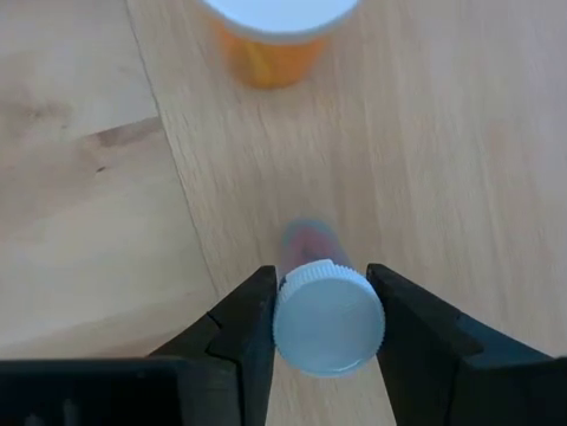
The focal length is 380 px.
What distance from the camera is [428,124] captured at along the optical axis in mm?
148

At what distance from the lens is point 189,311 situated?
194 mm

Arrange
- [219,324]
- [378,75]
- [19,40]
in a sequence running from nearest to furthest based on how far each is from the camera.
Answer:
[219,324] → [378,75] → [19,40]

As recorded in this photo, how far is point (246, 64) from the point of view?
0.13 metres

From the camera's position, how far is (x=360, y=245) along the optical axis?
151 mm

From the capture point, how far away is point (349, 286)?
0.273 ft

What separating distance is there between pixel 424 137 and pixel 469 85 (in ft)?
0.09

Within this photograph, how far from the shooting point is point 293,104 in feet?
0.47

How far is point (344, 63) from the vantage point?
144mm

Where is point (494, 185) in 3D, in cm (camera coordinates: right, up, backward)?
(8.4, 1.1, -15.2)

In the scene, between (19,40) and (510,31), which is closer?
(510,31)

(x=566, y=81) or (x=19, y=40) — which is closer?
(x=566, y=81)

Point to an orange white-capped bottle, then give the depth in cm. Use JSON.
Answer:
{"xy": [272, 33], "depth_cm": 7.9}

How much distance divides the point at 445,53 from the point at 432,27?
0.01 metres

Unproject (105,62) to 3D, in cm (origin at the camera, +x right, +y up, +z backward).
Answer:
(-8.3, 7.0, -17.9)

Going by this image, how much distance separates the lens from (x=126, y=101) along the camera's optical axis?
0.594ft

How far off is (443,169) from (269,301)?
0.10m
